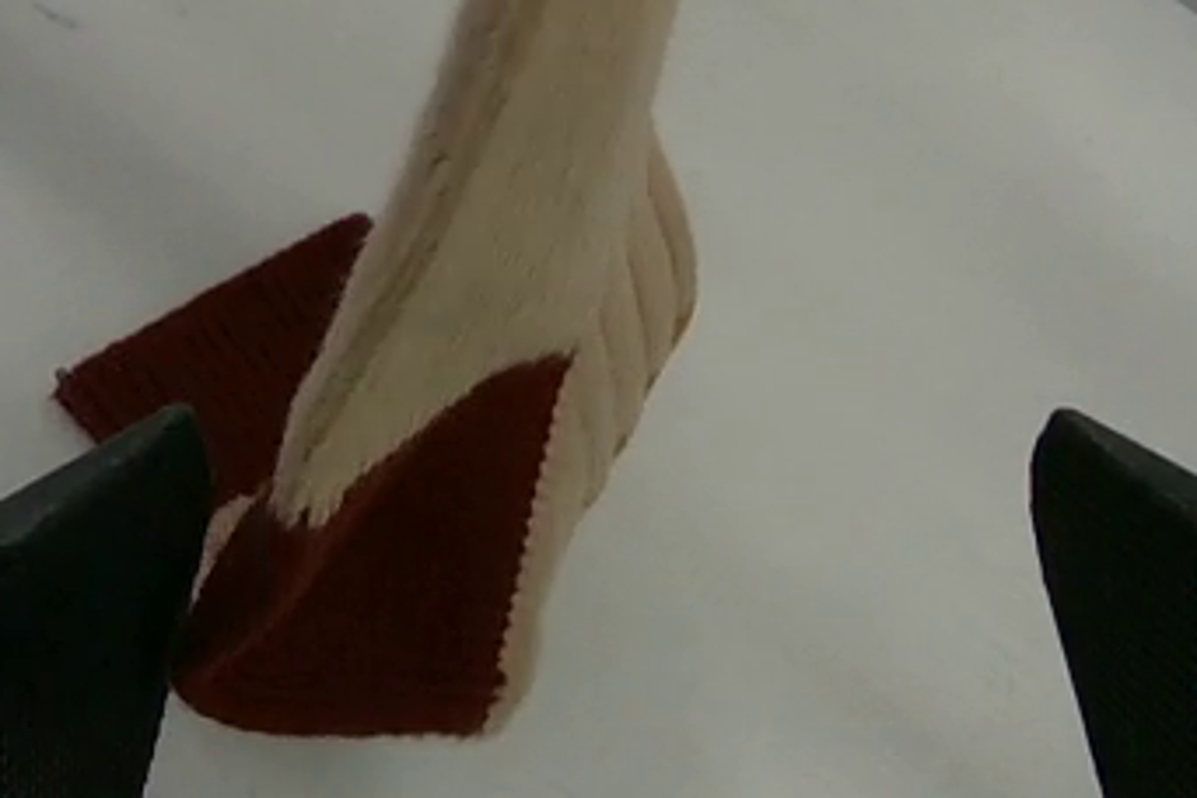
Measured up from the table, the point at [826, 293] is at 0.0 cm.
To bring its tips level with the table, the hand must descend 11.0 cm.
